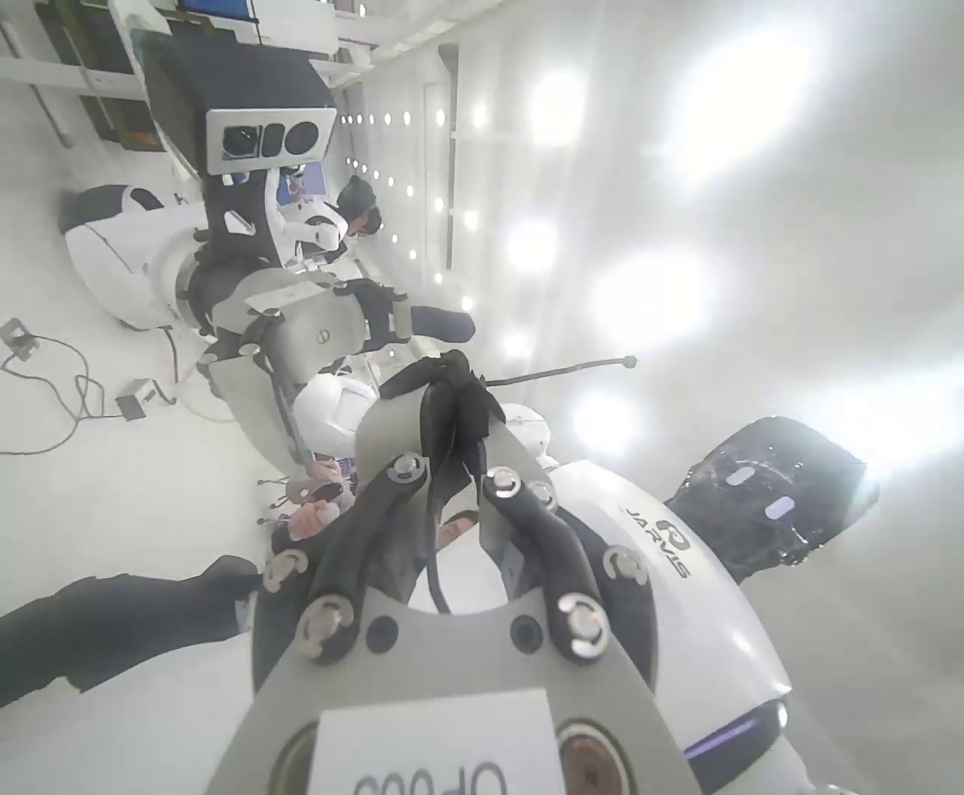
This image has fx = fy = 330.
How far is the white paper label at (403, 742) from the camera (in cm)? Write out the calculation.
True size: about 3.3 cm
Endpoints: (316, 742), (555, 742)
Apparent size = 555 - 316 = 239 px
Depth = focal length * true size / apparent size = 330 * 3.3 / 239 = 4.6 cm
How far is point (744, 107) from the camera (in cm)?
289.8
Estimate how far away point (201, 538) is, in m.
2.262
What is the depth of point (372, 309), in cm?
20.3
